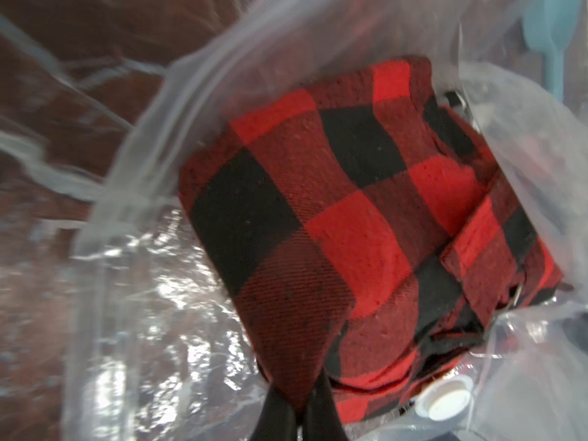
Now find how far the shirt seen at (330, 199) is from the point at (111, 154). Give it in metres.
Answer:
Roughly 0.098 metres.
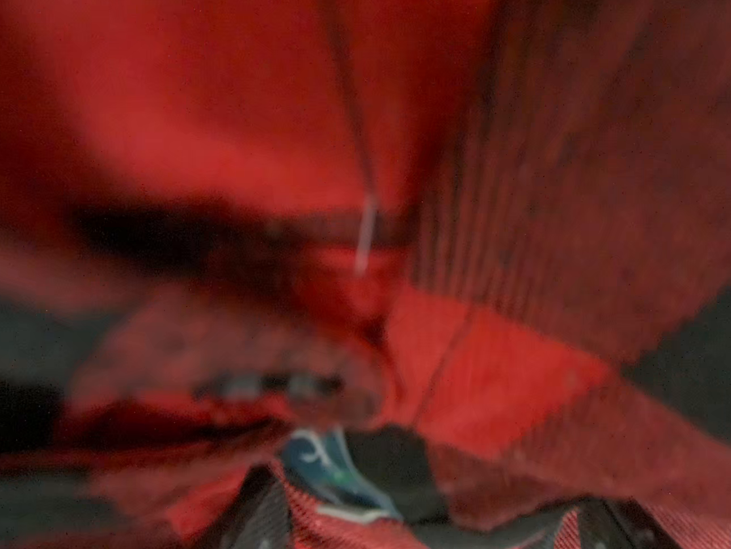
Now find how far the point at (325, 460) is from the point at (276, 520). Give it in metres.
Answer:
Roughly 0.021 metres.
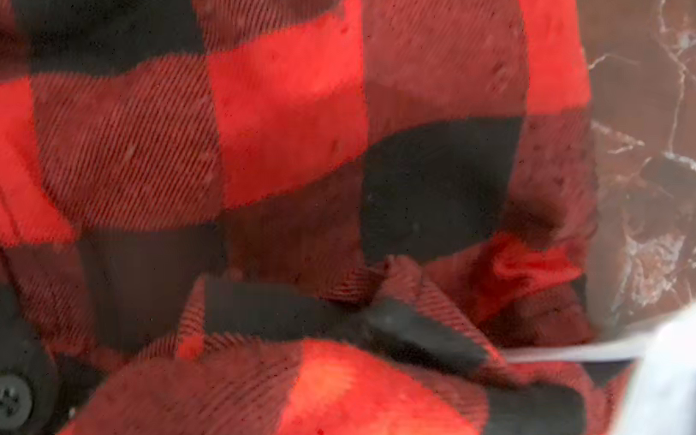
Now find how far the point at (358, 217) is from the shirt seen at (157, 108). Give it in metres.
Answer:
Roughly 0.053 metres.
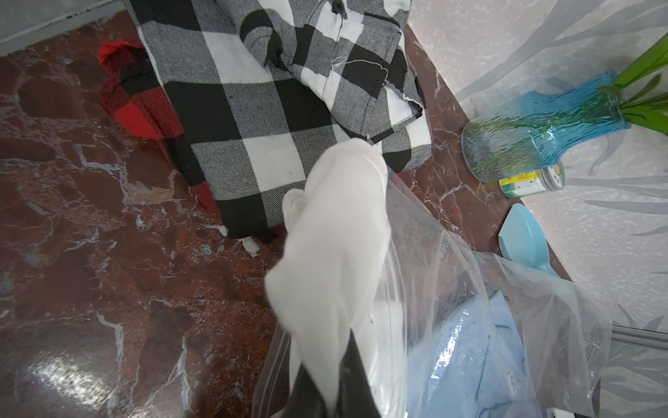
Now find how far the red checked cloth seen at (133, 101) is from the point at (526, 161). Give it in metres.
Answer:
Roughly 0.527 metres.
